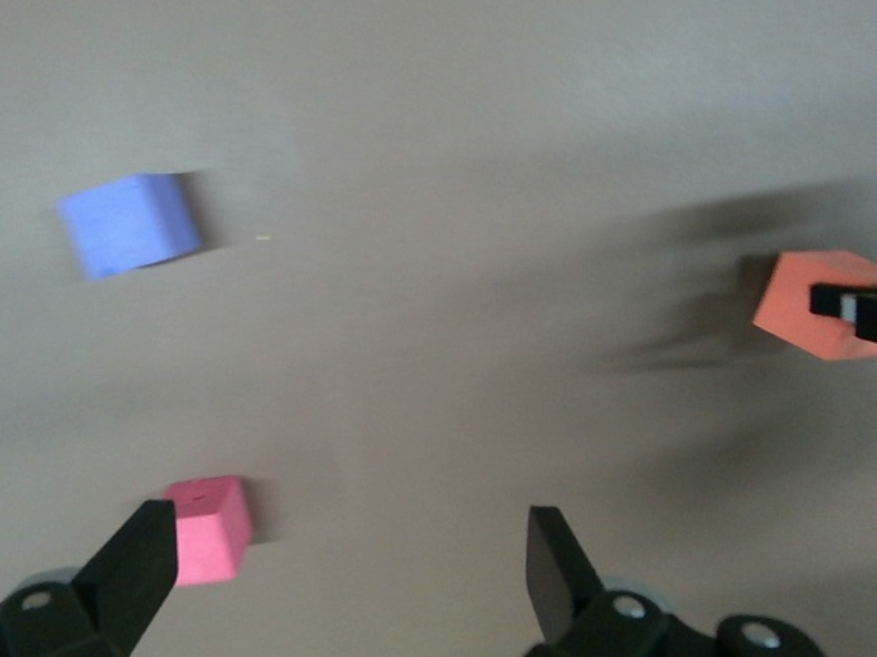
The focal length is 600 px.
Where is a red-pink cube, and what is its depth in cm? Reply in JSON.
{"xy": [209, 528], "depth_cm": 45.9}
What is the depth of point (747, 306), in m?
0.472
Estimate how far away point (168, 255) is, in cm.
40.8
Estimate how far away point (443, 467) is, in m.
0.508
